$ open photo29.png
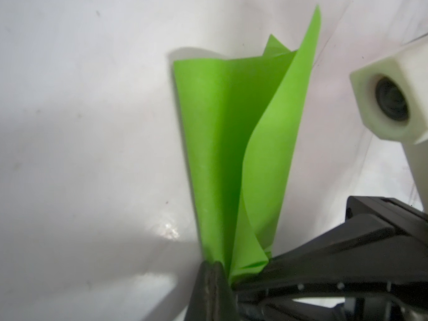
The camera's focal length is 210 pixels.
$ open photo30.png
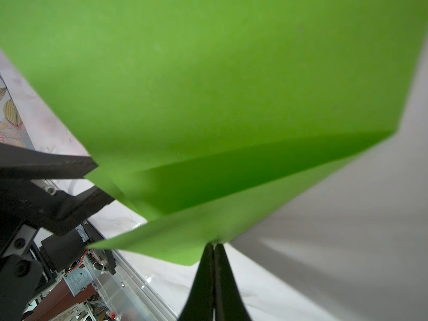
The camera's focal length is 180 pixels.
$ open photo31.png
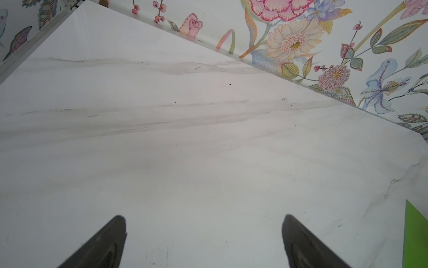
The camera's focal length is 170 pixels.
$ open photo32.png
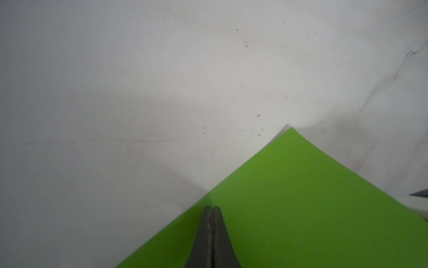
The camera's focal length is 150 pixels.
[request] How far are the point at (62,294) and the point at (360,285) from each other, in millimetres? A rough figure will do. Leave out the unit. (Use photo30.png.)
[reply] 911
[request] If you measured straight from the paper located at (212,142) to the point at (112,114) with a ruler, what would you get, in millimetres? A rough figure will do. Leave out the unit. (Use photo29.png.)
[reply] 39
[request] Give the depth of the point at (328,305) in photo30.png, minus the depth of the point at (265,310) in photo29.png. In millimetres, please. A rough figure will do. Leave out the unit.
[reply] -21
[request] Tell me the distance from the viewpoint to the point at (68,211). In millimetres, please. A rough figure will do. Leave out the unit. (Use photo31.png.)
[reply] 190
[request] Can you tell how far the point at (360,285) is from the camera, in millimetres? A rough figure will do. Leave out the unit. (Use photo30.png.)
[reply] 66
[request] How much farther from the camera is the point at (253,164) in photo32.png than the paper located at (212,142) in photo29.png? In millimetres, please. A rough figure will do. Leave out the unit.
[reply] 22
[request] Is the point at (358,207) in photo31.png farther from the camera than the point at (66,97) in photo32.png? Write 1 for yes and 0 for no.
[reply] 1
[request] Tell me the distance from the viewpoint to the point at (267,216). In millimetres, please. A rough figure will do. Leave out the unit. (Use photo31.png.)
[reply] 283
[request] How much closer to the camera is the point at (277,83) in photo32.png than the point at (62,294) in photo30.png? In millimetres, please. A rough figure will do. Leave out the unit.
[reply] 517
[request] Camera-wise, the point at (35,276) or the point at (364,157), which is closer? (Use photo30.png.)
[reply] point at (364,157)
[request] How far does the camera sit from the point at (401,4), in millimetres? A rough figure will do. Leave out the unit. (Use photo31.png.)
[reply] 392
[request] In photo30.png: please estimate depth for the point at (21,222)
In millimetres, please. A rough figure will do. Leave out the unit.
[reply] 110
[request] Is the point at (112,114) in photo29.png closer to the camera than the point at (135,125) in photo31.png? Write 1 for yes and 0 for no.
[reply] 1
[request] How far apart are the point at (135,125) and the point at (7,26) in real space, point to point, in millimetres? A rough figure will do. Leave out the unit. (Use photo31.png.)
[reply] 281
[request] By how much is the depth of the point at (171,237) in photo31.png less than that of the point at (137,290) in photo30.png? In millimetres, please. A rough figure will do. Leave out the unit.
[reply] 67
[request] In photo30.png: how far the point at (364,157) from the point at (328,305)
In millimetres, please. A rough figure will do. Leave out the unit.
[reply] 65
